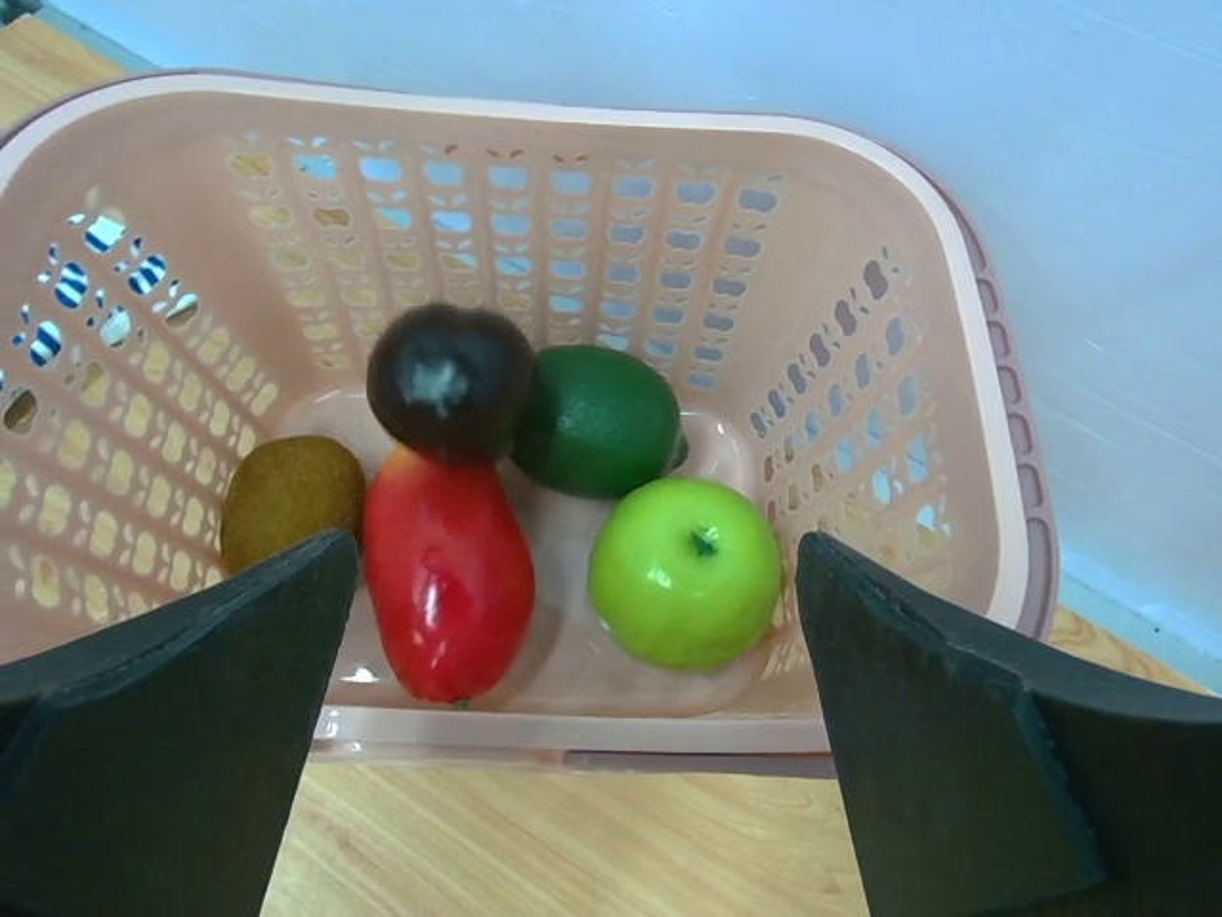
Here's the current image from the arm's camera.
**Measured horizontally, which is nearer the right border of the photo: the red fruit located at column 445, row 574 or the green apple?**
the green apple

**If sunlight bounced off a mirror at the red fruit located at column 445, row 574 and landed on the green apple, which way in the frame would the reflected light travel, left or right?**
right

